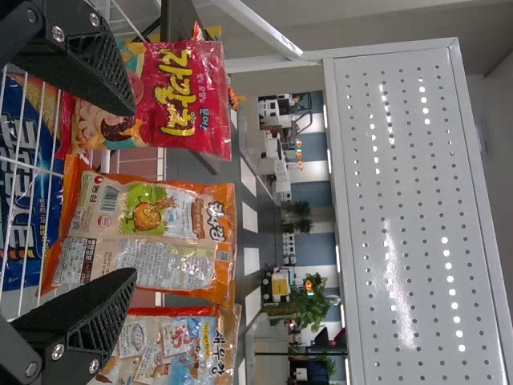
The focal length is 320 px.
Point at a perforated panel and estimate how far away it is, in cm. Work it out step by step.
Location: (417, 216)
Edges: (338, 223), (489, 210)
Apparent size = √((489 - 338)² + (223 - 210)²) = 152 px
True size ≈ 18.8 cm
Depth = focal length · true size / apparent size = 320 · 18.8 / 152 = 39.6 cm
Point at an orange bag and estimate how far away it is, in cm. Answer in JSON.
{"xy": [144, 228], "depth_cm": 38.1}
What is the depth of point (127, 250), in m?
0.373
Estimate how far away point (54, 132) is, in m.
0.409
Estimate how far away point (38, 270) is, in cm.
39.9
